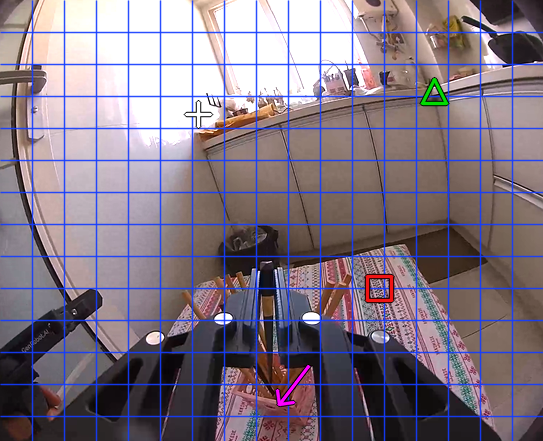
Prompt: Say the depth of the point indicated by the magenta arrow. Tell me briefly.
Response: Estimated at 16.9 cm.

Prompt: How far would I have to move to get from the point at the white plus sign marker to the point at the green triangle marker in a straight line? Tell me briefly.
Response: Close to 119.2 cm.

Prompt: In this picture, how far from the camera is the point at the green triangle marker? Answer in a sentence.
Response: The point at the green triangle marker sits about 67.8 cm away.

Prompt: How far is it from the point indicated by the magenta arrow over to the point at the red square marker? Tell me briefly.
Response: Around 32.9 cm.

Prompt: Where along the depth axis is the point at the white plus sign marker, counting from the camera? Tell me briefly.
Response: 102.5 cm, roughly.

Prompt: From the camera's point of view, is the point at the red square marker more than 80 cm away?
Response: no

